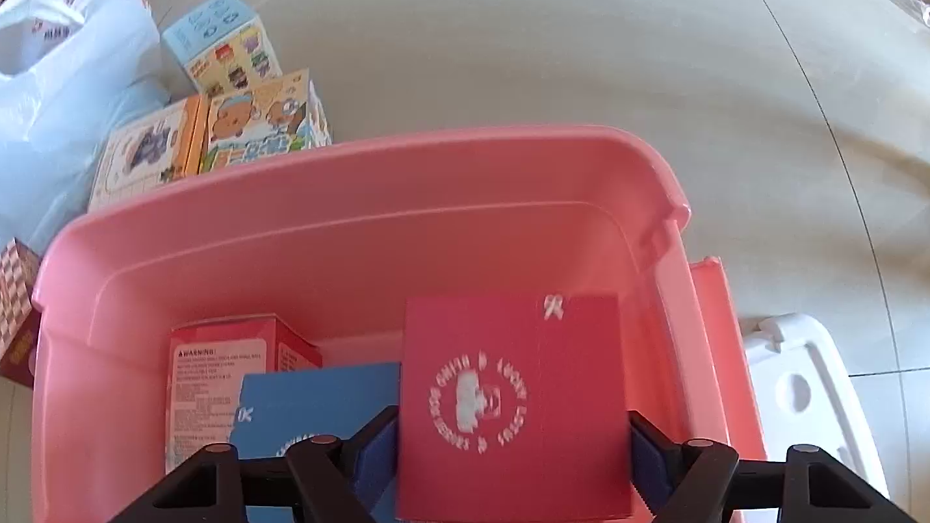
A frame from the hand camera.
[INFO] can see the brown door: No
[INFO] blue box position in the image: x=318, y=410
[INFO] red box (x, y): x=513, y=404
